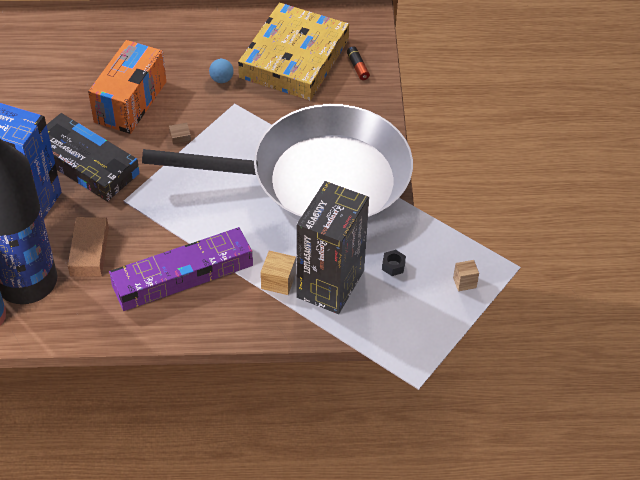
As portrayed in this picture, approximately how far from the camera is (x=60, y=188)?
1.876m

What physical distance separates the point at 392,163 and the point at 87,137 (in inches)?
18.59

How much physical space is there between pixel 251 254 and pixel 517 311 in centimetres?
112.8

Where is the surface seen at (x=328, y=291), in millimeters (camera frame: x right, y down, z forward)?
(12, 71, 1716)

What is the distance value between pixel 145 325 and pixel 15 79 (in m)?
0.551

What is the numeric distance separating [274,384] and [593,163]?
100.1cm

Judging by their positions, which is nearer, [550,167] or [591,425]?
[591,425]

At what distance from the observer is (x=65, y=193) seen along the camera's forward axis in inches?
74.18

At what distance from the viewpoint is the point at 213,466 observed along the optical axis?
98.70 inches

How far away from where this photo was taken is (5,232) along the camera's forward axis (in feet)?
5.342

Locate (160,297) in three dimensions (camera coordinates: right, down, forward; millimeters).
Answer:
(-226, 82, 1758)

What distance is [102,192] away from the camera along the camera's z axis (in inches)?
73.37

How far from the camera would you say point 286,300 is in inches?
69.35

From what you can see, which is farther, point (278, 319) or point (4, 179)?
point (278, 319)

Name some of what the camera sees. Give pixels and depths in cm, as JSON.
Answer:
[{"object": "cube", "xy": [278, 272], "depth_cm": 174.2}, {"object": "box", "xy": [181, 268], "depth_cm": 174.8}]

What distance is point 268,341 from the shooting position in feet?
5.646

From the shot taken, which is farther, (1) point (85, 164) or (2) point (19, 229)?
(1) point (85, 164)

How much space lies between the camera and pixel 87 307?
1752 millimetres
